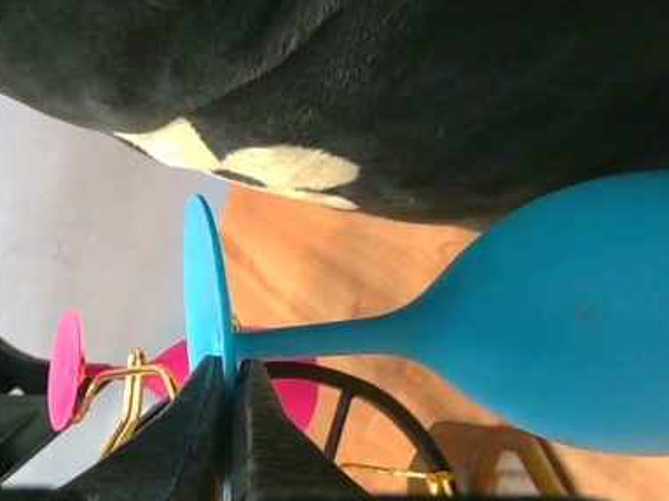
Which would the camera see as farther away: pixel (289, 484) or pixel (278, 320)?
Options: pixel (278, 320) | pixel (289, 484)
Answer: pixel (278, 320)
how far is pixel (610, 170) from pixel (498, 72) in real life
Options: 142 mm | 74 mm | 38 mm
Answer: 74 mm
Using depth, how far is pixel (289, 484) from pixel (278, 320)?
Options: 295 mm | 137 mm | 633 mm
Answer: 633 mm
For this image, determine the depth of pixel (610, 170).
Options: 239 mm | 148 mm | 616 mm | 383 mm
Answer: 239 mm
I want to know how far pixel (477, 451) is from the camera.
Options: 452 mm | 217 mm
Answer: 452 mm
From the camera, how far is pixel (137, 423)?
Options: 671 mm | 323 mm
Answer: 323 mm
